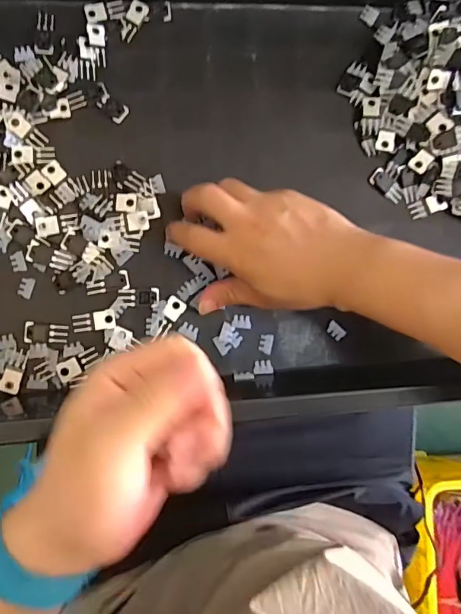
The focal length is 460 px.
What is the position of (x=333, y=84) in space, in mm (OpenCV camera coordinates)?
(93, -208, 416)

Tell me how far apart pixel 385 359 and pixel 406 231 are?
0.390ft

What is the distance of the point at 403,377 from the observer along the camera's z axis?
1.361 ft

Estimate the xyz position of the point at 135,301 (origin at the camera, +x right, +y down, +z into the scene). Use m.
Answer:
(-0.081, -0.008, 0.376)

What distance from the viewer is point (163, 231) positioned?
0.381 metres

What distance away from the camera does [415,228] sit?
442 millimetres

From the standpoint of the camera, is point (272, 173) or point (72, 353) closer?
point (72, 353)

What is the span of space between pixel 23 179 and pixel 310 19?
29.9cm

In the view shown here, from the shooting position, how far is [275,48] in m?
0.402

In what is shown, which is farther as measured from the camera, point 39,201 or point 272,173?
point 272,173

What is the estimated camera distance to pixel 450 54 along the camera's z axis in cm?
39.0

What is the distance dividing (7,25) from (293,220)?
29.2 centimetres

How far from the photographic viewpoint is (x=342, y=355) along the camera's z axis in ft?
1.382

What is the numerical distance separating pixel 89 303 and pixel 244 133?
202 millimetres

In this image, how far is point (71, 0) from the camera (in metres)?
0.359

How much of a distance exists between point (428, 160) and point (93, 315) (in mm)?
322

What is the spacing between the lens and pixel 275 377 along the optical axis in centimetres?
40.6

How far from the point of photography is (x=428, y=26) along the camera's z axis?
16.26 inches

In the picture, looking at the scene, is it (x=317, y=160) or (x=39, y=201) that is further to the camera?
(x=317, y=160)

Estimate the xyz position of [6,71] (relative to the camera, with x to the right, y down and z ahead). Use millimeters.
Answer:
(-188, -199, 342)

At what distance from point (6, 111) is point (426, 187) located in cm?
37.3
